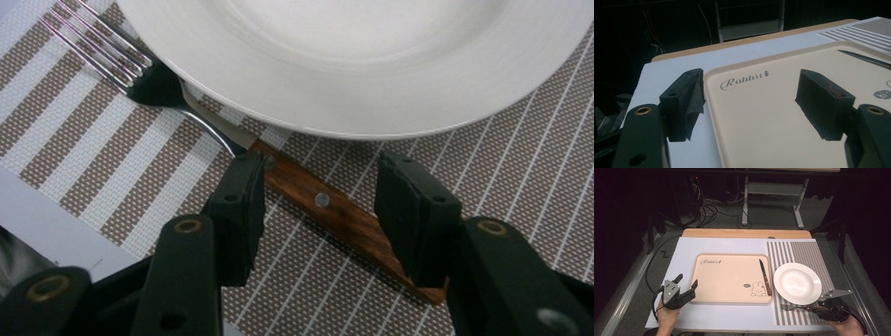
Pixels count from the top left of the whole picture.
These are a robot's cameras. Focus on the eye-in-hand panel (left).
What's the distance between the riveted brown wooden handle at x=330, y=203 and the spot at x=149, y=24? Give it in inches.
That's roughly 3.8 inches.

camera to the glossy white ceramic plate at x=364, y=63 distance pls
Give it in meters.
I'd estimate 0.139 meters.

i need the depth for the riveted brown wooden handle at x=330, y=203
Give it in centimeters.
I'd say 12.8 centimeters.

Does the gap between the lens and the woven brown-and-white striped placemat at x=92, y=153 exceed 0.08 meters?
yes

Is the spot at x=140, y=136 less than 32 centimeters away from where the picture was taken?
yes

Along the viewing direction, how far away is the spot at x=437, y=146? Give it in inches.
Looks like 5.7 inches.

